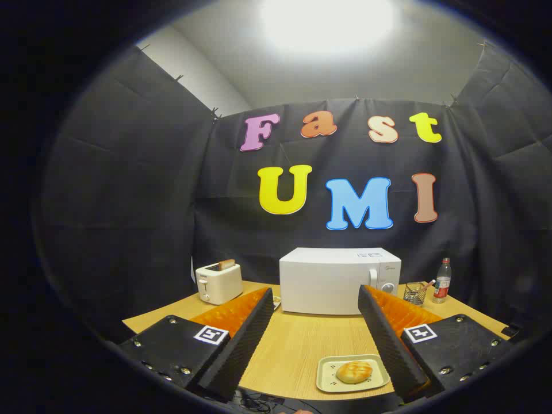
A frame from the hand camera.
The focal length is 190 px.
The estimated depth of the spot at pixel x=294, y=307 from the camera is 0.56 m.
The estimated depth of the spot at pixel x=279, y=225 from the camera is 1.00 m.
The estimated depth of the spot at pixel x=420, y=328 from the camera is 0.05 m.
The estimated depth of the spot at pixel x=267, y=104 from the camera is 2.16 m.
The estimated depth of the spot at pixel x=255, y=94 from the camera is 2.01 m.
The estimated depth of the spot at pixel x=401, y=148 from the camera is 0.84 m.
